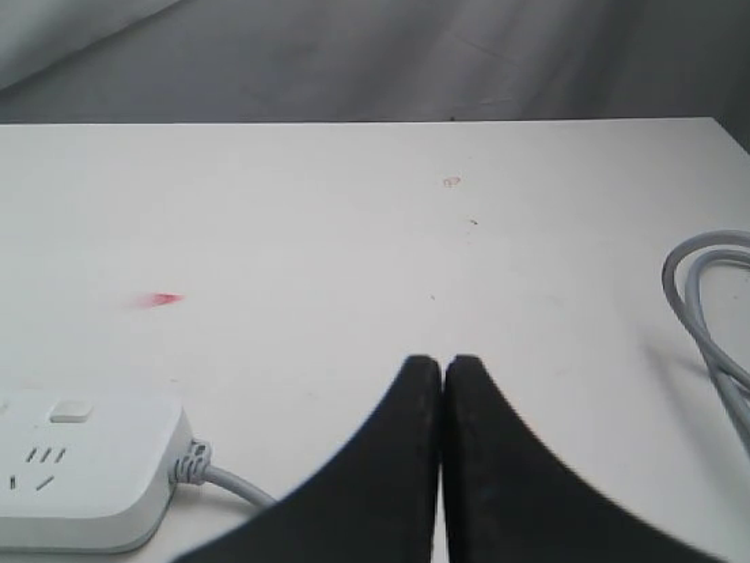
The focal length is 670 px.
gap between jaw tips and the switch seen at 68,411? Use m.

0.263

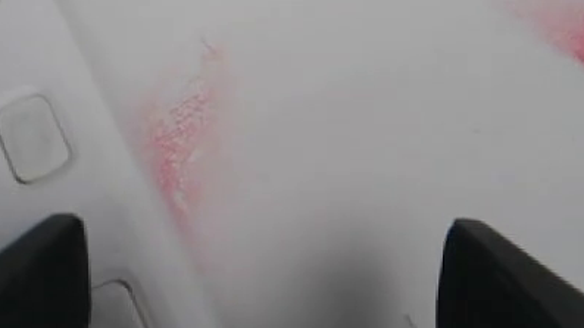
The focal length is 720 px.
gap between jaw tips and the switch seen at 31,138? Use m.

0.057

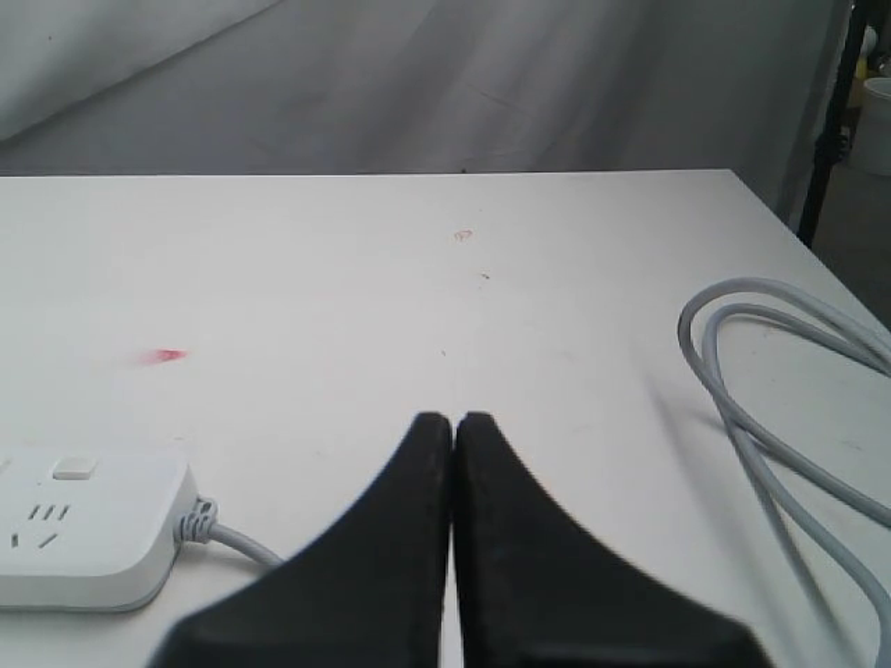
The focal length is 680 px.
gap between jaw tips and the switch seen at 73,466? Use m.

0.263

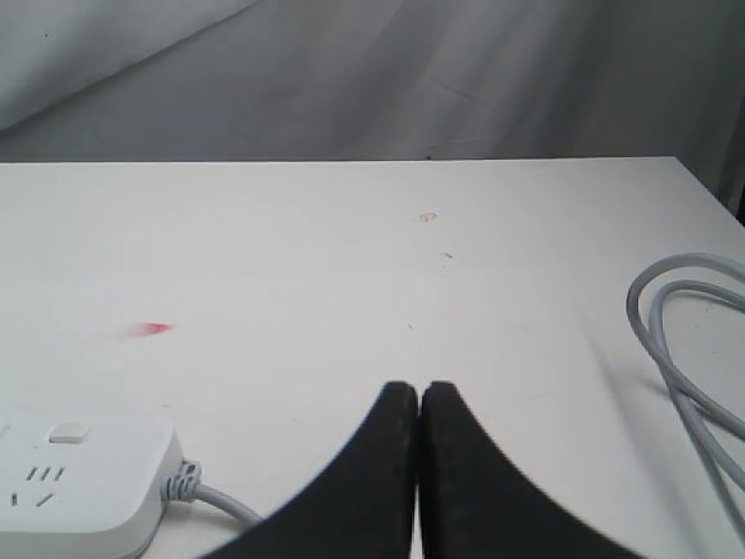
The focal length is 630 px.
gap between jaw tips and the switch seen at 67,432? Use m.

0.263

